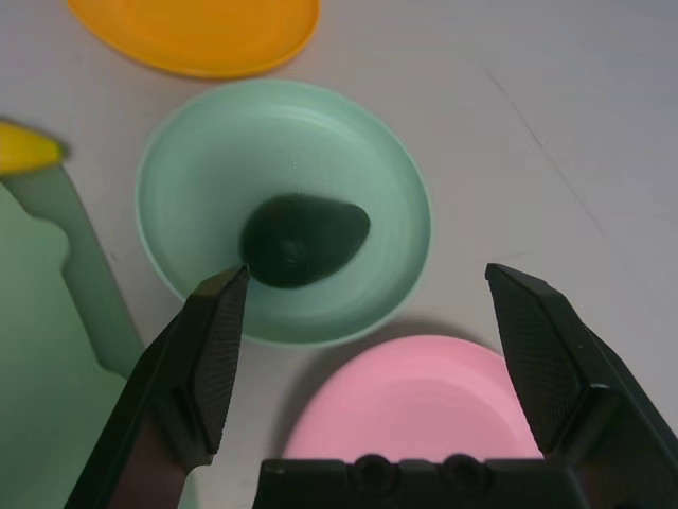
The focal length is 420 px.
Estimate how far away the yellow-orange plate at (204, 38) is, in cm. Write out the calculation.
Physical size ~ 15.0 cm
Opposite edges: (101, 38), (308, 38)
Size in pixels = 308 - 101 = 207 px
Distance from the camera = focal length * physical size / size in pixels = 420 * 15.0 / 207 = 30.4 cm
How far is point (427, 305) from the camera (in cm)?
28.3
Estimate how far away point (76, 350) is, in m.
0.22
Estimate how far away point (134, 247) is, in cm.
24.9
